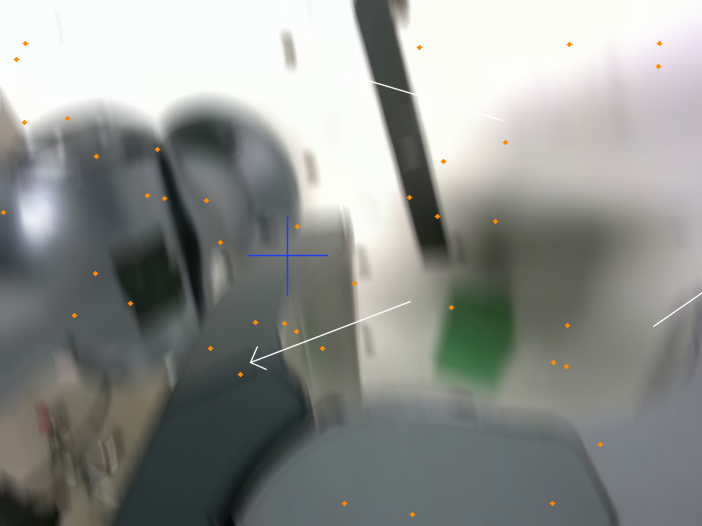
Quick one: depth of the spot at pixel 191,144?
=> 259 millimetres.
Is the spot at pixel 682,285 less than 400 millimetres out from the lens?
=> Yes.
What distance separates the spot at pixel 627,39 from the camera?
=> 187 millimetres.
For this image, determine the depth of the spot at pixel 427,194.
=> 251 millimetres.
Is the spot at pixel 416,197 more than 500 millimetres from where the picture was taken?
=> No.
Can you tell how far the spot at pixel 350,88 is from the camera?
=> 234 millimetres.
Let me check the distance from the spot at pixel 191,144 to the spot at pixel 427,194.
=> 145 millimetres.
